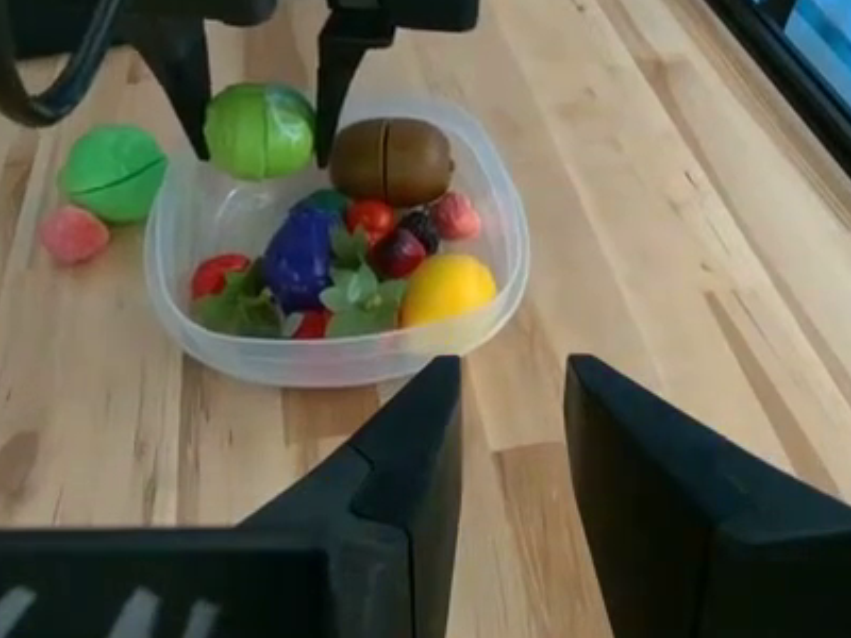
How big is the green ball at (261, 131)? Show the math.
Physical size ≈ 4.7 cm
Edges: (205, 131), (313, 131)
Apparent size = 313 - 205 = 108 px
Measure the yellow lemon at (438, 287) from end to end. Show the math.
Physical size ≈ 4.1 cm
Edges: (402, 298), (490, 273)
Apparent size = √((490 - 402)² + (298 - 273)²) = 91 px
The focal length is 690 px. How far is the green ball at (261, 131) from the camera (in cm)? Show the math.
Distance = focal length × physical size / apparent size = 690 × 4.7 / 108 = 30.0 cm
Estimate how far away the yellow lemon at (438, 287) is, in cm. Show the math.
Distance = focal length × physical size / apparent size = 690 × 4.1 / 91 = 31.1 cm
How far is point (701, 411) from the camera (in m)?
0.327
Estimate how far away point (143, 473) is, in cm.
28.6
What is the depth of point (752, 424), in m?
0.325
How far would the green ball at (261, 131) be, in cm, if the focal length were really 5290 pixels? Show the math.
Distance = focal length × physical size / apparent size = 5290 × 4.7 / 108 = 230.2 cm
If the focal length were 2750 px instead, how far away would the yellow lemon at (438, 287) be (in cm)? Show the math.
Distance = focal length × physical size / apparent size = 2750 × 4.1 / 91 = 123.9 cm
